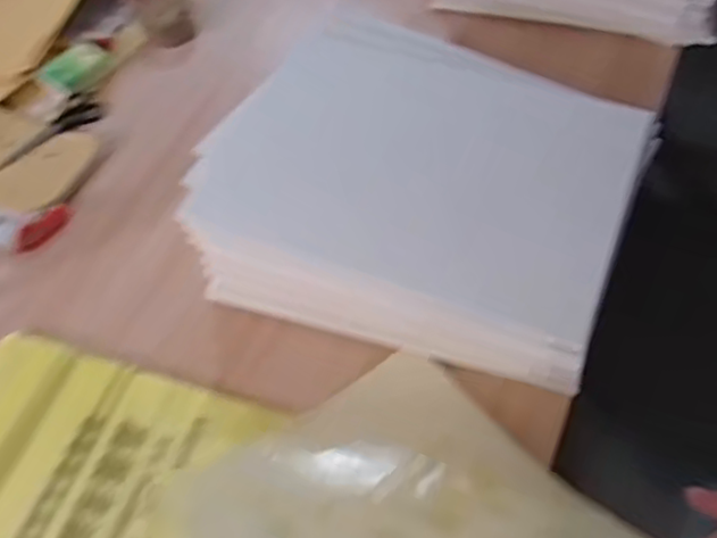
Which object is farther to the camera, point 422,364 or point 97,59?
point 97,59

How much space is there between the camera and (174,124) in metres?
0.93

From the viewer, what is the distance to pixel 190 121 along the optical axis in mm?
937

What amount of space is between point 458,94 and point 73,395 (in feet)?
1.53

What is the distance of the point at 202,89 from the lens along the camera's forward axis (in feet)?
3.14

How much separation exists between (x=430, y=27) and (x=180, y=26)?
336 millimetres

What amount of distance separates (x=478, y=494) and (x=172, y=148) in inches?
22.35

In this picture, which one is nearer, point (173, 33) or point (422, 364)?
point (422, 364)

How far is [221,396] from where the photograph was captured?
0.70m

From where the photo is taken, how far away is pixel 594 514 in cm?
54.8

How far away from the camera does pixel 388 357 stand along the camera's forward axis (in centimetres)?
71.8

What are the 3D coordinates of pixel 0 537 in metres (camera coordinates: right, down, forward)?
(-0.295, 0.220, 0.666)

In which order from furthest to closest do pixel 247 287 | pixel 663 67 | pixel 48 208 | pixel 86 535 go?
pixel 663 67 > pixel 48 208 > pixel 247 287 > pixel 86 535

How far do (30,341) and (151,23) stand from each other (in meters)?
0.46

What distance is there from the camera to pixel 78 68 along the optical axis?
37.02 inches

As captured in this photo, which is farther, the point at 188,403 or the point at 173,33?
the point at 173,33

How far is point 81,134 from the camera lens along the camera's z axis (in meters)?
0.91

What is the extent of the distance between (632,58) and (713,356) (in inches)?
41.95

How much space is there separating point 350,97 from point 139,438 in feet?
1.25

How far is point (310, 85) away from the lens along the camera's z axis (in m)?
0.75

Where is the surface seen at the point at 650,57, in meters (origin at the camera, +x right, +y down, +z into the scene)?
(0.392, -0.283, 0.934)

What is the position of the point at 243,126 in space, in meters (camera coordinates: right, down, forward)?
(-0.114, -0.143, 0.735)

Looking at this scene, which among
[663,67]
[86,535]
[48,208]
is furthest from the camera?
[663,67]
